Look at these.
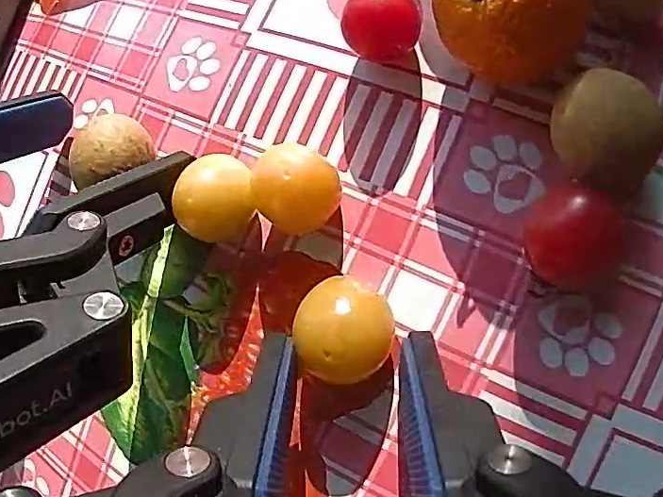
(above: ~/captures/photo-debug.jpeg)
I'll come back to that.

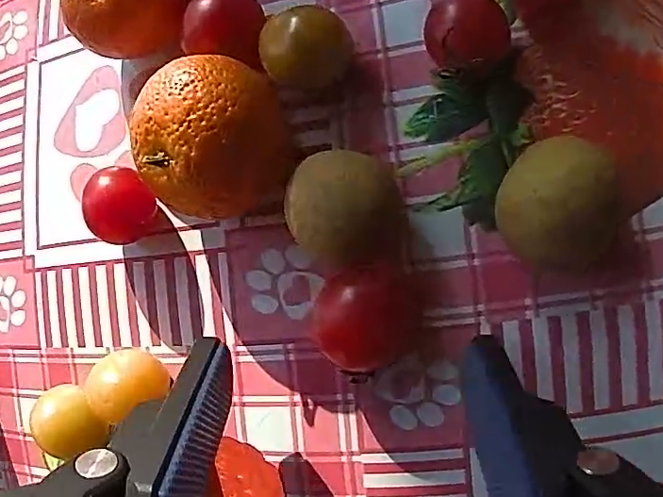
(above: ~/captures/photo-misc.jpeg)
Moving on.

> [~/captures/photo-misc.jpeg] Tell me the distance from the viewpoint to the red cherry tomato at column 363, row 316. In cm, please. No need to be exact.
Roughly 12 cm
